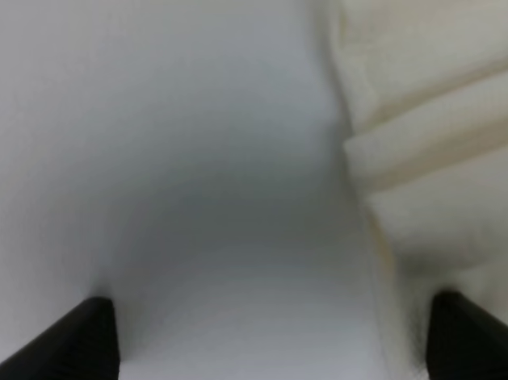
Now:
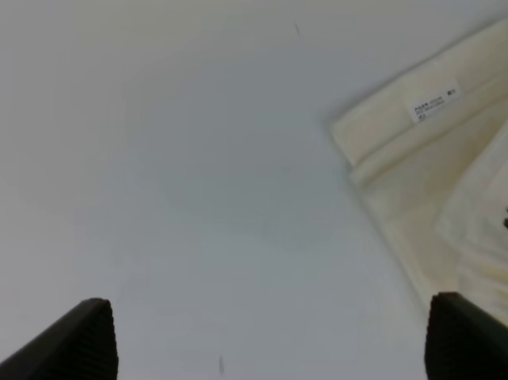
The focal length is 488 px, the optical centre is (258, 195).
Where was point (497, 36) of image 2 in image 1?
out of view
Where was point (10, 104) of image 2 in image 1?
out of view
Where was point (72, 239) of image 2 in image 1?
out of view
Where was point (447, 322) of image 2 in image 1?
on the gripper
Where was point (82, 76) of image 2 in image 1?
out of view
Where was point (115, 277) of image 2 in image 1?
out of view
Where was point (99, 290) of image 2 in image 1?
out of view
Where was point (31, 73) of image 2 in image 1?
out of view
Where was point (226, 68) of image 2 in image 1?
out of view
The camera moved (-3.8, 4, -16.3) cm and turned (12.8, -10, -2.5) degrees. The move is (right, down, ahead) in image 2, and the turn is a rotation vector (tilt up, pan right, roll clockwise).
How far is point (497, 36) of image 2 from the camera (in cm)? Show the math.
Same point in image 1: out of view, so can't triangulate
Estimated depth ≈ 24.5 cm
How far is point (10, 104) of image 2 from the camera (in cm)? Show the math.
Same point in image 1: out of view, so can't triangulate
Estimated depth ≈ 26.1 cm
